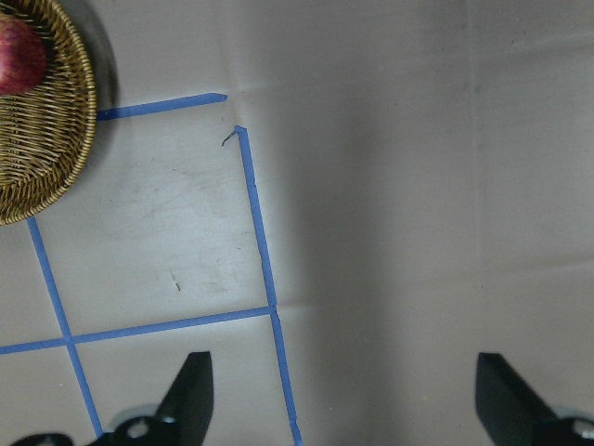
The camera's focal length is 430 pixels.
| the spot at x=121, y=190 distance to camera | 0.45 m |
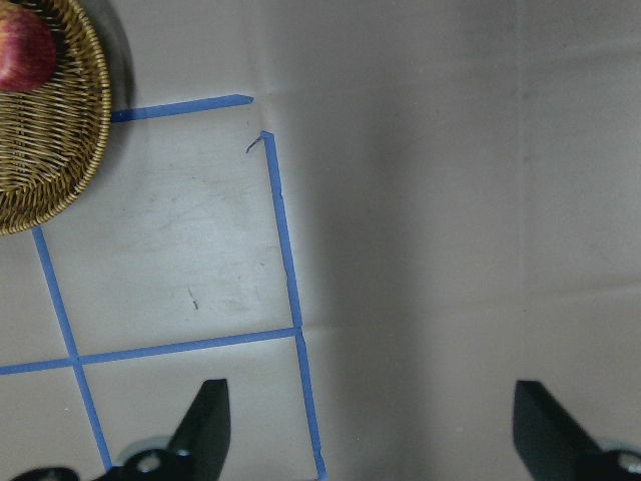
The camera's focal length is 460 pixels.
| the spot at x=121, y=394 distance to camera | 0.49 m |
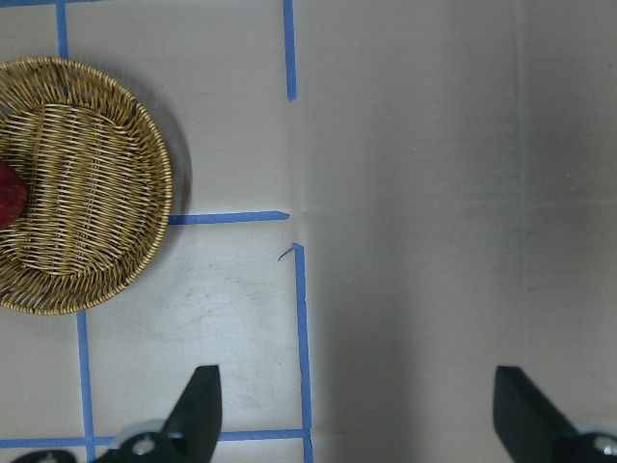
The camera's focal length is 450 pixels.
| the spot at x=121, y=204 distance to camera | 0.47 m |
